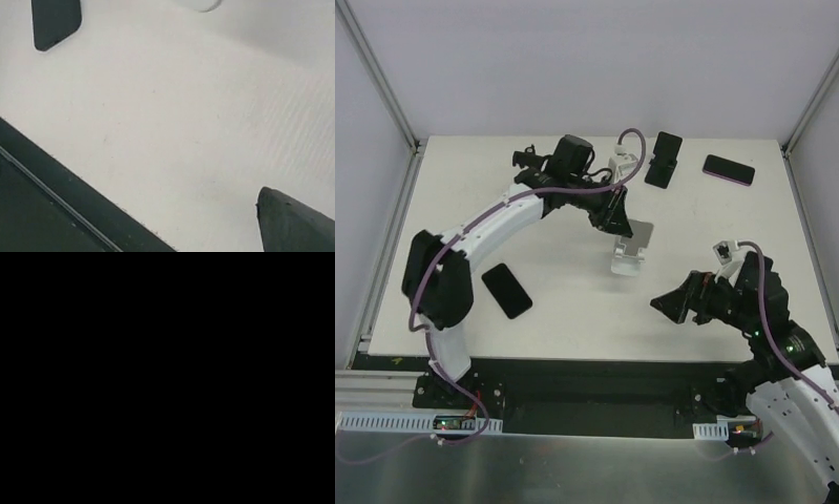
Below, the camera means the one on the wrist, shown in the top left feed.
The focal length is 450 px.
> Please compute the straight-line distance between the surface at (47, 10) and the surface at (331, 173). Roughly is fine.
34 centimeters
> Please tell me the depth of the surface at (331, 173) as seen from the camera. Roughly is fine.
28 centimeters
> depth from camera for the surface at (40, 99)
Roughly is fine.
47 centimeters
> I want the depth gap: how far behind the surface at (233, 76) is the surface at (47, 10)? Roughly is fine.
15 centimeters
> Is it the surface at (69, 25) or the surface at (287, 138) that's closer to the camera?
The surface at (287, 138)
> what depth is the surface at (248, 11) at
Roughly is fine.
33 centimeters
